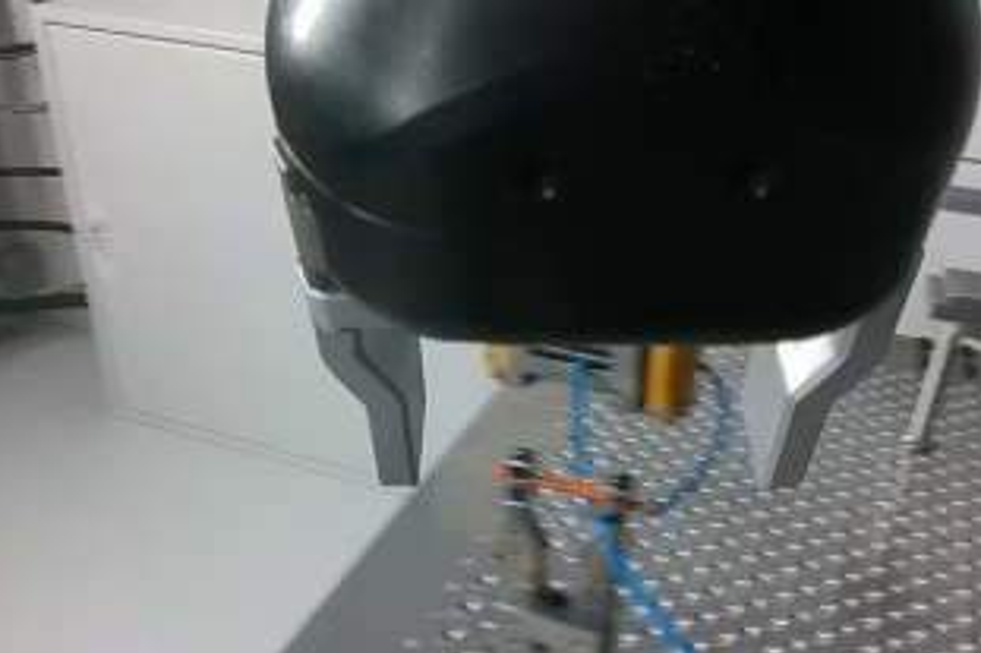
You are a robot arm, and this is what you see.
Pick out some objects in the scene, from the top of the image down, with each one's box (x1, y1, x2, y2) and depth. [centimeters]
white cabinet: [41, 13, 492, 479]; 161.1 cm
yellow metal device: [643, 344, 700, 420]; 28.0 cm

